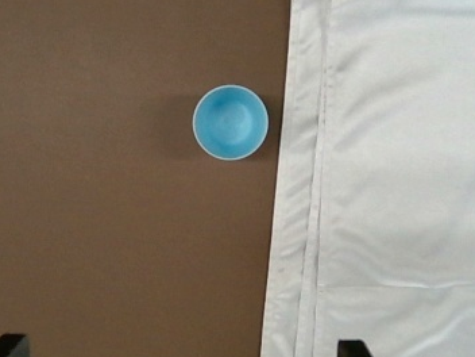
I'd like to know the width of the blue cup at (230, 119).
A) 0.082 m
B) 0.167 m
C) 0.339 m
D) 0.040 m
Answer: A
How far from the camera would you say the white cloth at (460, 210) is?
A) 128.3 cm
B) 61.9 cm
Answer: B
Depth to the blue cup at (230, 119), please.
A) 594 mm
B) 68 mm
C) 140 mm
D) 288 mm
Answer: A
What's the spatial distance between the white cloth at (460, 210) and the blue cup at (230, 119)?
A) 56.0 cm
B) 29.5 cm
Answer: B
